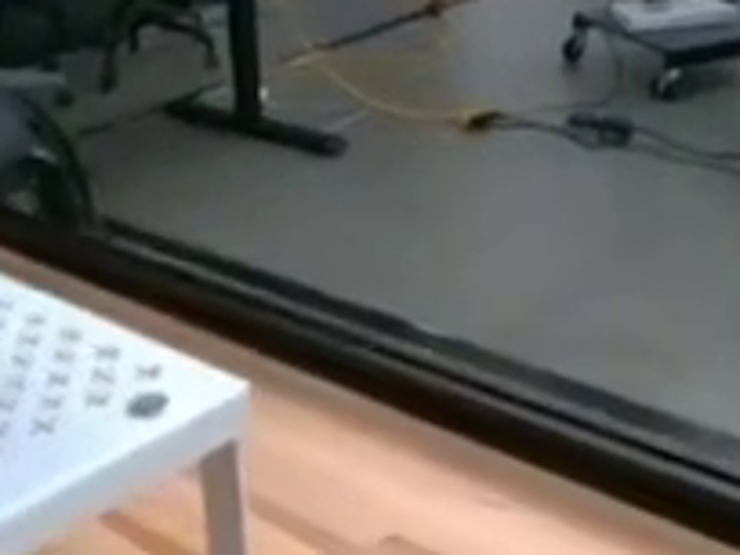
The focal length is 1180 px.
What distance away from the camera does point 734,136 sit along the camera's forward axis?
131.56 inches

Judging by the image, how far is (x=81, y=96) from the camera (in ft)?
12.289

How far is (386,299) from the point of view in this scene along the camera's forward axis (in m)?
2.587

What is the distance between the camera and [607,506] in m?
0.465

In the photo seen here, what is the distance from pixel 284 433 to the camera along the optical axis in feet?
1.677

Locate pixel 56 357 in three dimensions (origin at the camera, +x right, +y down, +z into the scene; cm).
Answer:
(-8.1, 2.0, 29.5)

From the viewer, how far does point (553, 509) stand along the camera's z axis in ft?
1.516

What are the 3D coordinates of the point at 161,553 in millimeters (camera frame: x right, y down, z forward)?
(-79, 105, 433)

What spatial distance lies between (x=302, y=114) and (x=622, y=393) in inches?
70.45

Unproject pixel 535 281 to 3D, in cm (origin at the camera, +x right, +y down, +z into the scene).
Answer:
(33.4, 1.6, 263.5)

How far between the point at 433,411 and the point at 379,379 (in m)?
0.031

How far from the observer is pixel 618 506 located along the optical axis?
0.465 meters

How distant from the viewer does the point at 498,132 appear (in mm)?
3494

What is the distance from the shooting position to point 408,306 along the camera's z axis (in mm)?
2547
